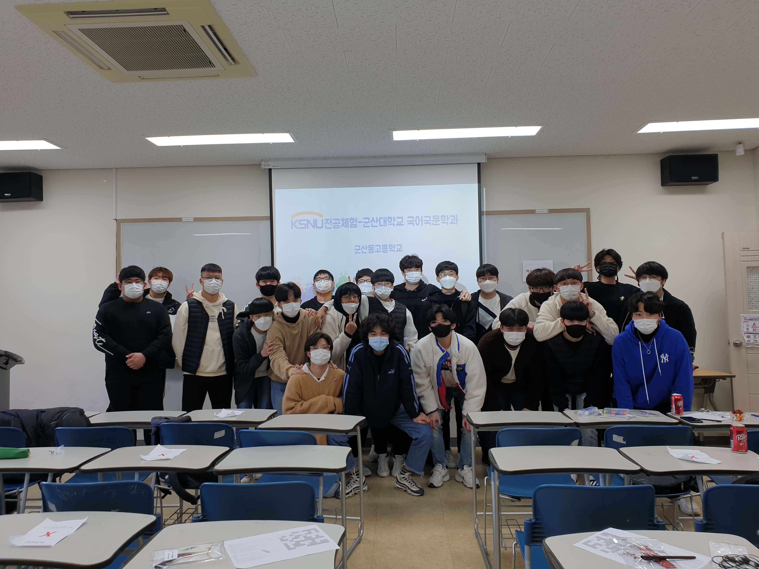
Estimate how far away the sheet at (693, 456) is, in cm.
259.2
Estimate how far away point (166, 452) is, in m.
2.822
